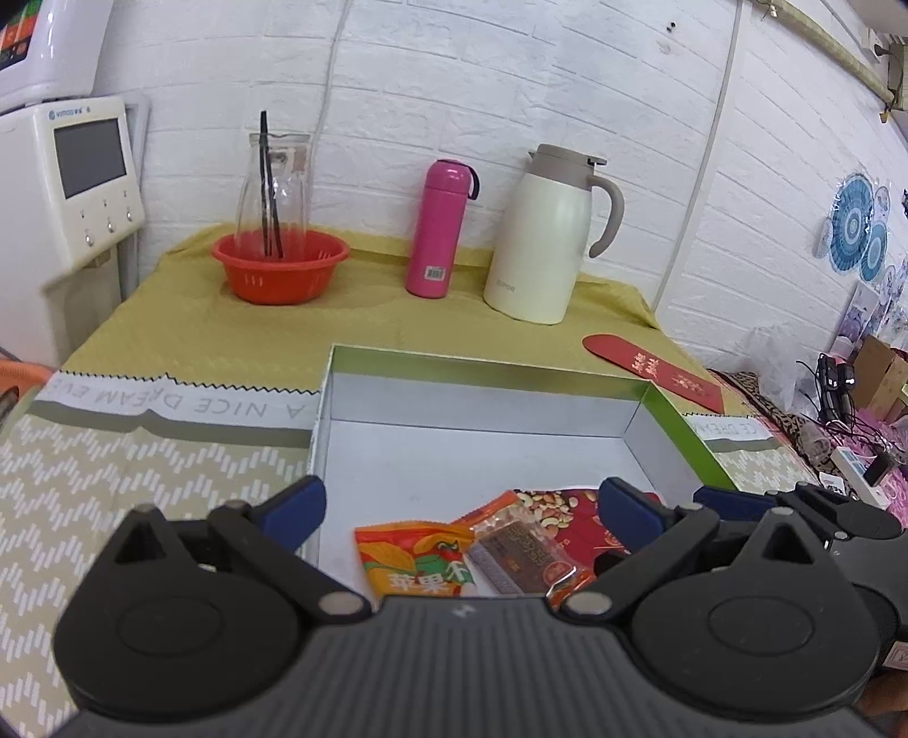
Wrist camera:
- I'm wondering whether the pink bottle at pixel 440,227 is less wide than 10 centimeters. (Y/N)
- Y.
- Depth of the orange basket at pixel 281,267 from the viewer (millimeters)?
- 422 millimeters.
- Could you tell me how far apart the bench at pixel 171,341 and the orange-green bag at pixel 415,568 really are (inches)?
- 13.3 inches.
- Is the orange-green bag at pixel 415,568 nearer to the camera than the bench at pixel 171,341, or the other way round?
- The orange-green bag.
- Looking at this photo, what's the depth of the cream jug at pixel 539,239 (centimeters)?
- 55.3 centimeters.
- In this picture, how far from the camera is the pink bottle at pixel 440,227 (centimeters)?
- 55.1 centimeters.
